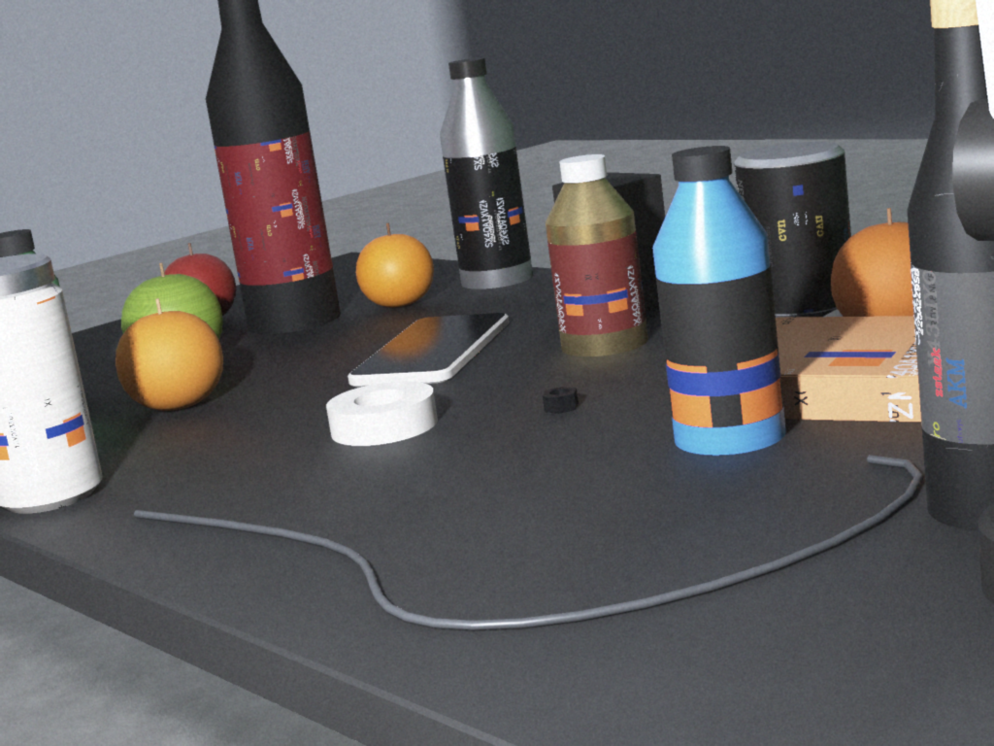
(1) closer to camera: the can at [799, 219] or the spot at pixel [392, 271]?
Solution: the can at [799, 219]
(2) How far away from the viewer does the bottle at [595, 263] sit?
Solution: 102 centimetres
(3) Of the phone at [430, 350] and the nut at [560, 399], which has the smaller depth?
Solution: the nut
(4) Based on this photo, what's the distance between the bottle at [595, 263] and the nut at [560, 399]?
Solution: 13 centimetres
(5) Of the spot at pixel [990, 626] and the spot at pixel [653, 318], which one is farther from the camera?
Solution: the spot at pixel [653, 318]
